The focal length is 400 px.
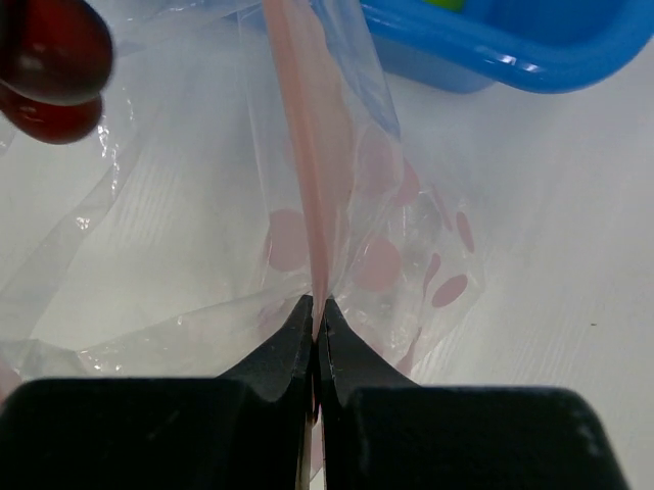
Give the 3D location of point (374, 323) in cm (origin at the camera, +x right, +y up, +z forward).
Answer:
(3.6, -5.6, 29.9)

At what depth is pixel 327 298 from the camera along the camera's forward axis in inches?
5.39

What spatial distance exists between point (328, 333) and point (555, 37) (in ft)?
0.61

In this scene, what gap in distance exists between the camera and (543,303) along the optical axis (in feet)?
0.94

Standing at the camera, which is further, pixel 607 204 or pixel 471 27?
pixel 607 204

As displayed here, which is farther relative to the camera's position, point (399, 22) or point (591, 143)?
point (591, 143)

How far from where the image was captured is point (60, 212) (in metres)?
0.30

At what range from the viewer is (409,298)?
0.973 ft

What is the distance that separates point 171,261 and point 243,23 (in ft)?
0.60

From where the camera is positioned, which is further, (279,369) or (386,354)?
(386,354)

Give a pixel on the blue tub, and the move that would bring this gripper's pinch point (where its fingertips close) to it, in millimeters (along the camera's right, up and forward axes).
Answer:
(531, 51), offset (87, 100, 11)

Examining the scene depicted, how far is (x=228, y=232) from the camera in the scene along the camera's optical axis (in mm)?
297

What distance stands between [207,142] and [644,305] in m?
0.34

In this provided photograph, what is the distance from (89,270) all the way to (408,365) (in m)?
0.25

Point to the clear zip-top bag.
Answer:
(194, 204)

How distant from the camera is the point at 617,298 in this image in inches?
11.20

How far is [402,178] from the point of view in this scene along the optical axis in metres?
0.29

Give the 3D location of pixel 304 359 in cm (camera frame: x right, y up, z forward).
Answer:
(-0.5, -2.4, 8.8)

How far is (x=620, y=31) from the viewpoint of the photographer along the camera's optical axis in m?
0.16
